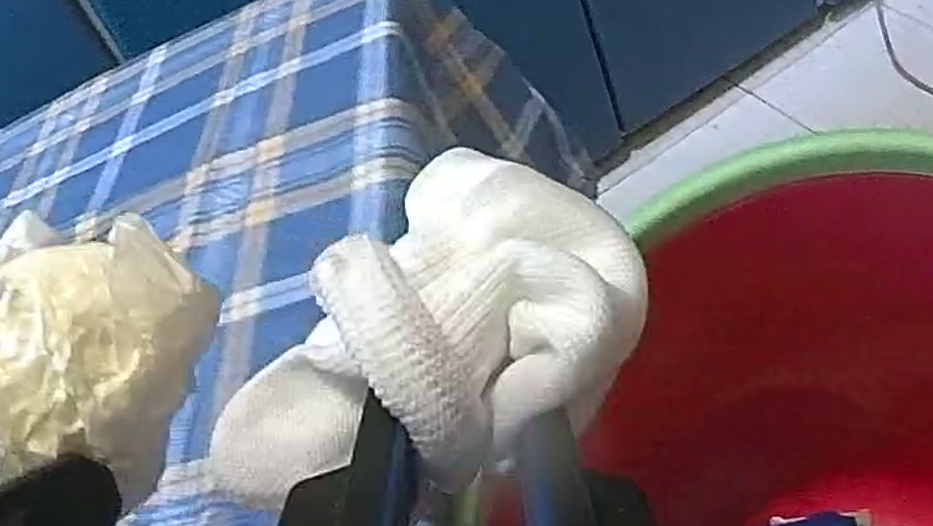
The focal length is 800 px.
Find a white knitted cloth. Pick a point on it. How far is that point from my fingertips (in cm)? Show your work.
Where the fingertips would meet: at (473, 426), depth ≈ 12.9 cm
White knitted cloth: at (506, 310), depth ≈ 11.2 cm
Forward = object depth − fingertip depth = 11.2 − 12.9 = -1.7 cm
Right of the fingertips ≈ 0.5 cm
Down from the fingertips ≈ -2.2 cm
Total distance = √(forward² + right² + down²) = √((-1.7)² + 0.5² + (-2.2)²) = 2.8 cm
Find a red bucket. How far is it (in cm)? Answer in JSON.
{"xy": [912, 329], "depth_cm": 27.6}
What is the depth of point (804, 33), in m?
1.09
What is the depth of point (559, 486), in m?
0.09
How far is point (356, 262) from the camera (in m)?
0.11
